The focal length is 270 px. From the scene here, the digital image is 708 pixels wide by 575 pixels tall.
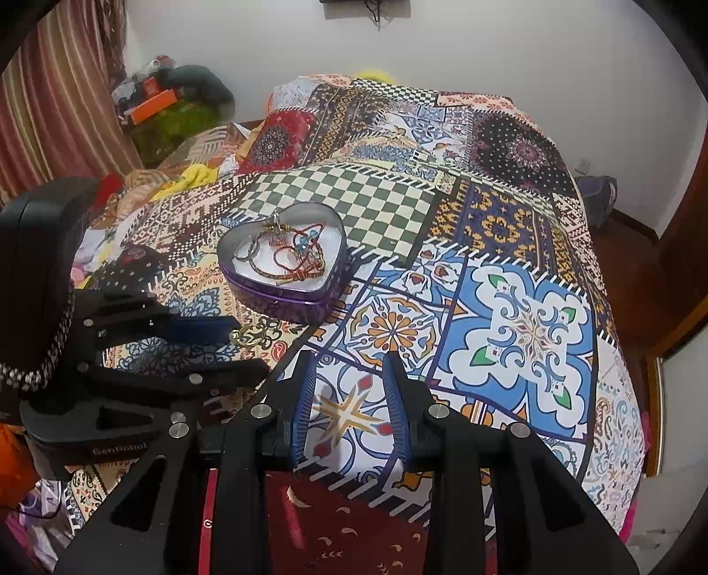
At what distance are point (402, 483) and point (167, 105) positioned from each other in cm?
177.2

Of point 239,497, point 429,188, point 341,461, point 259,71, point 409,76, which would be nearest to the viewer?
point 239,497

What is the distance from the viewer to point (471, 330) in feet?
0.560

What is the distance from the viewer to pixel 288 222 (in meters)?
0.219

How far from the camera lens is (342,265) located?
0.191 metres

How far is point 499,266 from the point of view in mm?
205

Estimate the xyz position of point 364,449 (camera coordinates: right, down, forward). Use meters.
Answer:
(0.009, 0.076, 0.117)

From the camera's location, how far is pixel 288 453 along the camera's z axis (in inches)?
2.60

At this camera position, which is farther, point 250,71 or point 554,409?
point 250,71

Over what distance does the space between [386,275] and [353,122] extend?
18.03 inches

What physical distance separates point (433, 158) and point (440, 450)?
16.28 inches

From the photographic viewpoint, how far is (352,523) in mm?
85

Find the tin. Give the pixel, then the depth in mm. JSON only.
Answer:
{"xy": [288, 305], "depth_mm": 178}

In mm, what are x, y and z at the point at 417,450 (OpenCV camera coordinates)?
(20, 45, 67)

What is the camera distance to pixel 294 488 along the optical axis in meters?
0.102

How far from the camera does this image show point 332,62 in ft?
3.428

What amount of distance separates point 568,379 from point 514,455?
0.467 feet

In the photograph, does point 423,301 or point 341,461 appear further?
point 423,301
